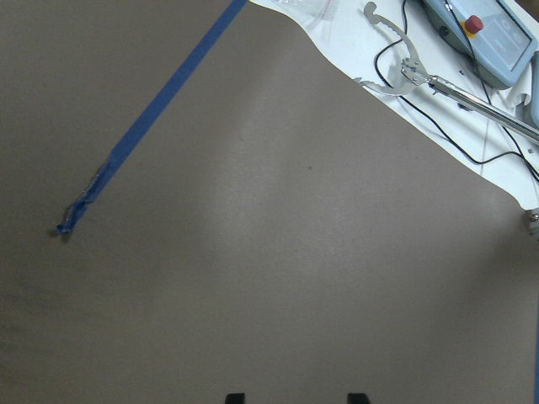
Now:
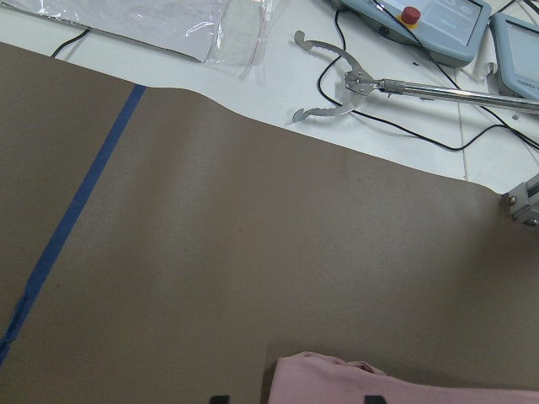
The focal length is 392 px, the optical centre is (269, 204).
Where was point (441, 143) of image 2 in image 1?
[466, 152]
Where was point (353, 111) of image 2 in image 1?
[400, 96]
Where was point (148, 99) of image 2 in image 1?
[247, 12]
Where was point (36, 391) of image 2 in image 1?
[108, 256]
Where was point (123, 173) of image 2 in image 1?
[214, 77]
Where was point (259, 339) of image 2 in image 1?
[311, 270]
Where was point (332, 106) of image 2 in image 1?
[384, 85]
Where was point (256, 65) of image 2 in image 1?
[324, 20]
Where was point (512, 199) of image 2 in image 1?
[535, 216]
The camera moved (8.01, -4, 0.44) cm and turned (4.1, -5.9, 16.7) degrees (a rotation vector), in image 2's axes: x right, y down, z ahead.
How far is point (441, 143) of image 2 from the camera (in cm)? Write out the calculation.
In image 1: (466, 152)
Lens distortion: small
With the camera's turn undone = (466, 152) rotated by (-4.1, 5.9, -16.7) degrees = (495, 115)
Parallax in x = 495 - 441 = 54 px
Pixels from centre = 495 - 269 = 226 px
Depth = (focal length × move right - pixels from centre × move ahead) / parallax = (392 × 8.01 - 226 × 0.44) / 54 = (3139.92 - 99.44) / 54 = 3040.48 / 54 = 56.3 cm
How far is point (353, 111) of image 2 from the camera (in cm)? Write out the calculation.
In image 1: (400, 96)
Lens distortion: small
With the camera's turn undone = (400, 96) rotated by (-4.1, 5.9, -16.7) degrees = (409, 83)
Parallax in x = 409 - 353 = 56 px
Pixels from centre = 409 - 269 = 140 px
Depth = (focal length × move right - pixels from centre × move ahead) / parallax = (392 × 8.01 - 140 × 0.44) / 56 = (3139.92 - 61.6) / 56 = 3078.32 / 56 = 55.0 cm
